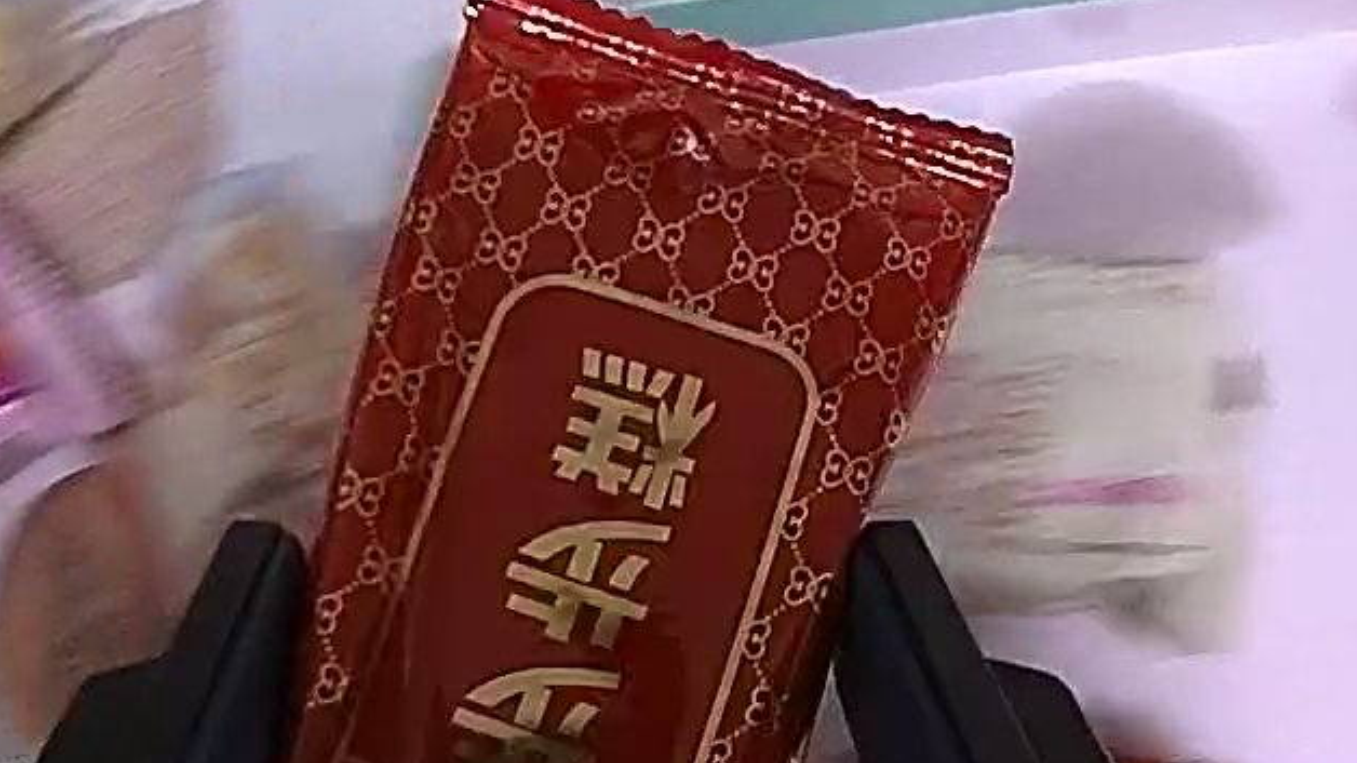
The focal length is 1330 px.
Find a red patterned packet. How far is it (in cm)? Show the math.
Location: (668, 284)
Endpoints: (325, 518), (823, 678)
Span in the image = sqrt((823 - 325)^2 + (678 - 518)^2) = 523 px
True span ≈ 4.7 cm
Distance = focal length * true span / span in the image = 1330 * 4.7 / 523 = 12.0 cm
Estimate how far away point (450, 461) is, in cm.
11.9
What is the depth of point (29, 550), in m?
0.225
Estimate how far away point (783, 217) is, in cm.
12.5
